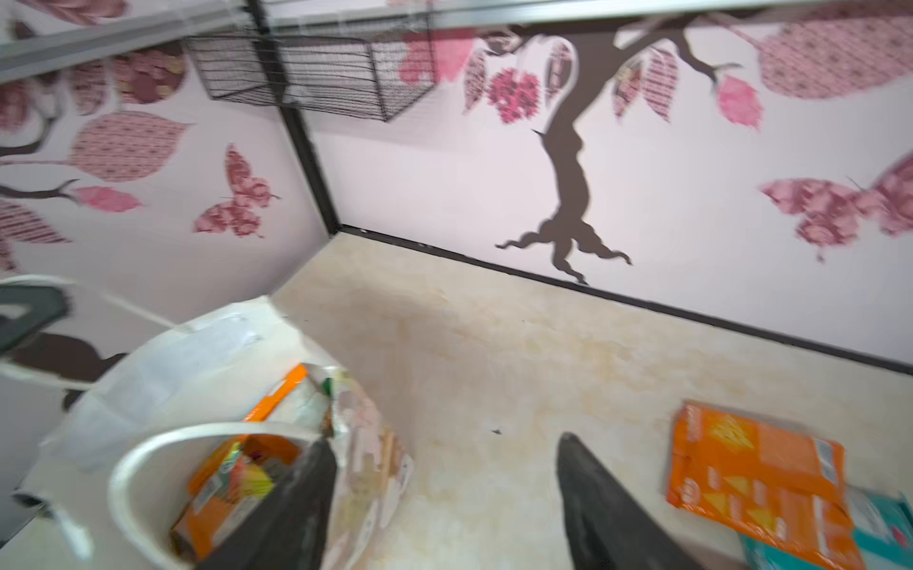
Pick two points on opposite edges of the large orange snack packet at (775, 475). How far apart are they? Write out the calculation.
Actual span ≈ 12.6 cm
Opposite edges: (757, 539), (788, 430)
Span in the image = sqrt((788 - 757)^2 + (539 - 430)^2) = 113 px
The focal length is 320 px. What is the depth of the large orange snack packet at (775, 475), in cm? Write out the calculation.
Distance from the camera = focal length * actual span / span in the image = 320 * 12.6 / 113 = 35.7 cm
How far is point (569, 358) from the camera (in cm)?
51.0
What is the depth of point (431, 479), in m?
0.411
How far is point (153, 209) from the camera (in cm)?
53.5
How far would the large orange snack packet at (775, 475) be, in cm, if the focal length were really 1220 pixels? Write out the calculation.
Distance from the camera = focal length * actual span / span in the image = 1220 * 12.6 / 113 = 136.0 cm
